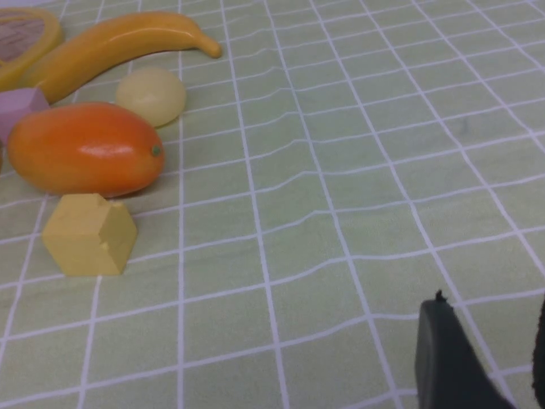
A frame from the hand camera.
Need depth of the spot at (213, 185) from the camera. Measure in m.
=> 0.361m
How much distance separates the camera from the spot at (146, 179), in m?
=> 0.344m
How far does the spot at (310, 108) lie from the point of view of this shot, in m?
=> 0.413m
